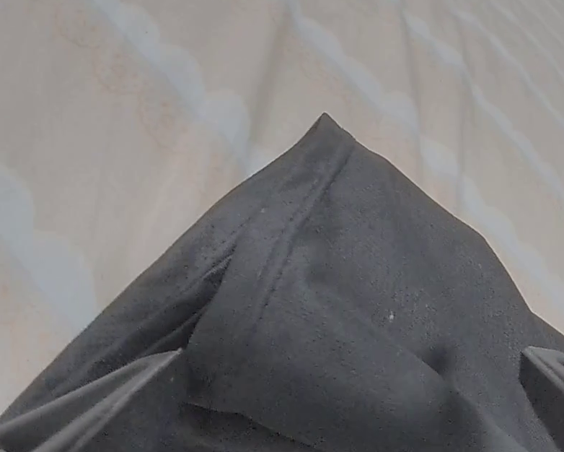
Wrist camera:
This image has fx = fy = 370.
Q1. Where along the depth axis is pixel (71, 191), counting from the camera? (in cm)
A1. 11.4 cm

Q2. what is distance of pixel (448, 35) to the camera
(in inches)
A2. 8.6 in

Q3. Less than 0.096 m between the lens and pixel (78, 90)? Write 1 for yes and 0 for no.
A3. 0

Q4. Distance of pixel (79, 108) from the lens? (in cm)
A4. 12.2 cm

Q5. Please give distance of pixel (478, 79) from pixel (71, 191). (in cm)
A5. 23.7 cm

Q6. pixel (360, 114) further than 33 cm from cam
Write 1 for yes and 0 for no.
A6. 0

